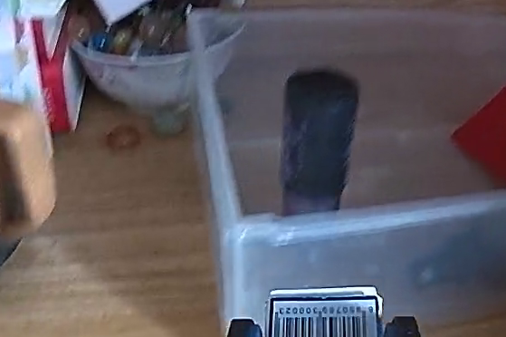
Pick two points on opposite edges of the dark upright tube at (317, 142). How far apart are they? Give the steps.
Physical span ≈ 2.5 cm
Opposite edges: (280, 140), (351, 144)
Span in the image = √((351 − 280)² + (144 − 140)²) = 71 px
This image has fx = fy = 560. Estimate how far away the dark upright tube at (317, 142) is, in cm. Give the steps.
Depth = focal length × physical span / span in the image = 560 × 2.5 / 71 = 19.7 cm
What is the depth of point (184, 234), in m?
0.258
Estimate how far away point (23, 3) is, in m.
0.236
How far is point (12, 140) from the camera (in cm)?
16.8
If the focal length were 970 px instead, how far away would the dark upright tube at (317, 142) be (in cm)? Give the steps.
Depth = focal length × physical span / span in the image = 970 × 2.5 / 71 = 34.2 cm
